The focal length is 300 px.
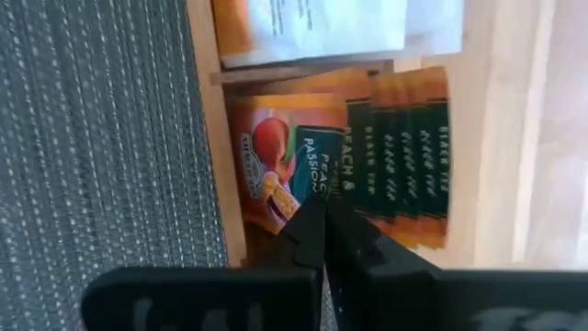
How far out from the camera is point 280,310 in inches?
1.37

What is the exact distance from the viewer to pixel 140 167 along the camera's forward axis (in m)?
0.155

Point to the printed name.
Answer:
(323, 179)

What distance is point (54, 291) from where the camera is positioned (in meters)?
0.155

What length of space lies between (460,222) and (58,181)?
0.786ft

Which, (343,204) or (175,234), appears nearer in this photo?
(343,204)

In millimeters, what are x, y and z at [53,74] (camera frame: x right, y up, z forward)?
(-114, 43, 141)

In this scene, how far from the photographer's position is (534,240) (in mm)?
216

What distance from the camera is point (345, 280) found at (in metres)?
0.075

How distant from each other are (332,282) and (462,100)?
6.20 inches

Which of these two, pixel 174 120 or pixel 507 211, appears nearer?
pixel 174 120

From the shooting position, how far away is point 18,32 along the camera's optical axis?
0.137 m

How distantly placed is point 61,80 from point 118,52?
30mm

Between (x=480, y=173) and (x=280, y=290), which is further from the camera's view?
(x=480, y=173)

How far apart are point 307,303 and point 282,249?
3.2cm

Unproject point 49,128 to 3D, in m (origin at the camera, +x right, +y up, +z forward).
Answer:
(-0.119, 0.018, 0.144)

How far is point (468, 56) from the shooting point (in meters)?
0.184

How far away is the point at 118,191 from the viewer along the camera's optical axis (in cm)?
15.4
